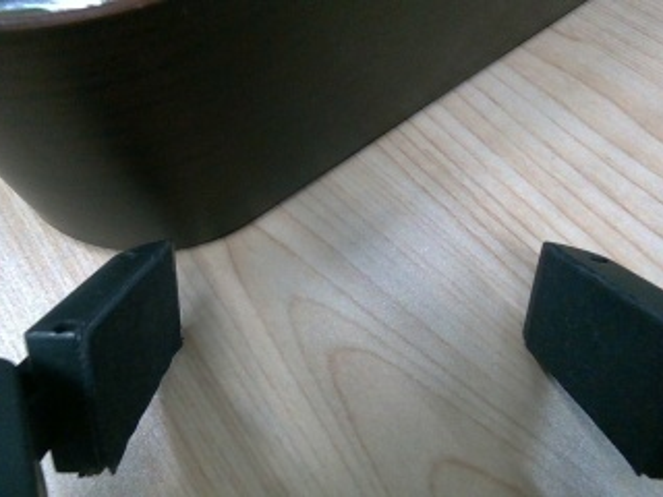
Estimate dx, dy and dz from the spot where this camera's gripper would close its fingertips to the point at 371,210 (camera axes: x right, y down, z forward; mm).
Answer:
(7, -16, 4)

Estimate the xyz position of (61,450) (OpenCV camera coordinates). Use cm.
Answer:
(-3.8, 2.8, 6.0)

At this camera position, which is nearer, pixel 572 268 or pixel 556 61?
pixel 572 268

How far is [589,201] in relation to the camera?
12.1 cm

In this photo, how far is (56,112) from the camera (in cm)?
6.5

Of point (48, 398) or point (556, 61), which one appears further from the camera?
point (556, 61)

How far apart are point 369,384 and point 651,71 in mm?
134

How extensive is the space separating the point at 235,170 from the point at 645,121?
12.1 centimetres

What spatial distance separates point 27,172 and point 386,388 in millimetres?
82

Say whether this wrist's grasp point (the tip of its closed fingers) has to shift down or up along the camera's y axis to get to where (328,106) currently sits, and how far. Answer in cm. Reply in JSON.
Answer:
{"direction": "up", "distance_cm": 3.7}

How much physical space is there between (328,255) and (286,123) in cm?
3.4

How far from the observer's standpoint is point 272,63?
7.7 centimetres

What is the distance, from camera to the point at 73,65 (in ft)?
0.190

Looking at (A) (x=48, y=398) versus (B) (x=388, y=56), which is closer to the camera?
(A) (x=48, y=398)

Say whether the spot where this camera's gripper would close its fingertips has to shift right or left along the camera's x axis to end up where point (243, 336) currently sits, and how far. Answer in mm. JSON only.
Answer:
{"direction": "left", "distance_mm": 23}

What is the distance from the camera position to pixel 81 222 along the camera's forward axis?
95mm

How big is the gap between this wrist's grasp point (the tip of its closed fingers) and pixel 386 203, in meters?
0.022

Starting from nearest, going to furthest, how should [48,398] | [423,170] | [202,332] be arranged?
1. [48,398]
2. [202,332]
3. [423,170]

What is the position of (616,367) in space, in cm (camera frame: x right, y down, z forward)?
(4.2, 1.8, 6.9)

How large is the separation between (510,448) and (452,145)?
0.255 ft

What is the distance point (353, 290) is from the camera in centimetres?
10.6

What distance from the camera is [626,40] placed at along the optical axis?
0.497ft

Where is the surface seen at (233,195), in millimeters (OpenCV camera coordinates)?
(-22, -12, 99)

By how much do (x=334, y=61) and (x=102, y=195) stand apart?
0.052 m

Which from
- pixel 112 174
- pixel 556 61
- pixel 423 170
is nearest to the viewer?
pixel 112 174

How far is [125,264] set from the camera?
0.248 ft

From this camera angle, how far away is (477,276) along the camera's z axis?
0.359 feet
